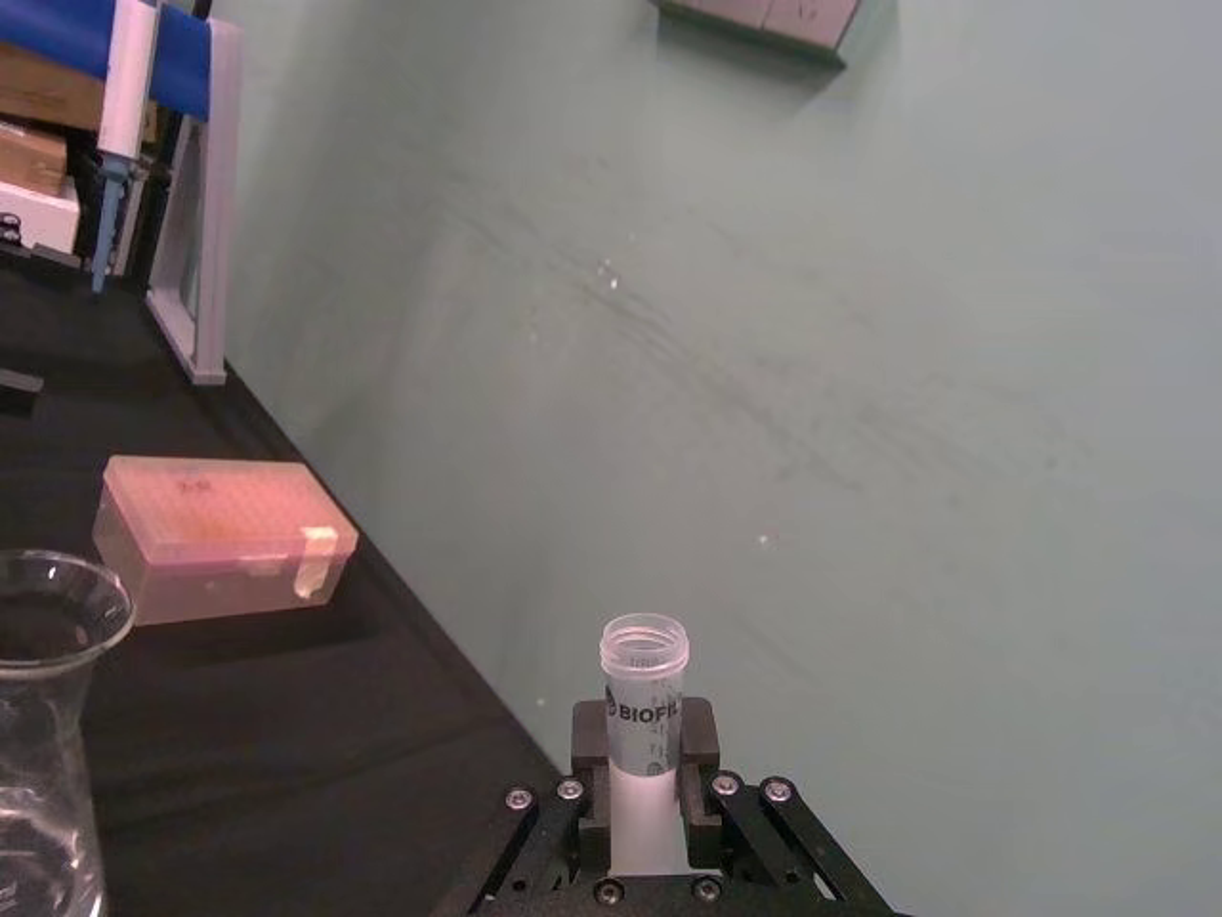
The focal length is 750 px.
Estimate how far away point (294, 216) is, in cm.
126.3
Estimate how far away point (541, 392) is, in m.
0.921
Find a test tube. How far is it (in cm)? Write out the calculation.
Location: (634, 736)
Edges: (610, 744), (678, 744)
Size in pixels = 678 - 610 = 68 px
Real size: about 1.3 cm
Distance from the camera = focal length * real size / size in pixels = 750 * 1.3 / 68 = 14.3 cm
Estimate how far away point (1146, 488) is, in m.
0.545
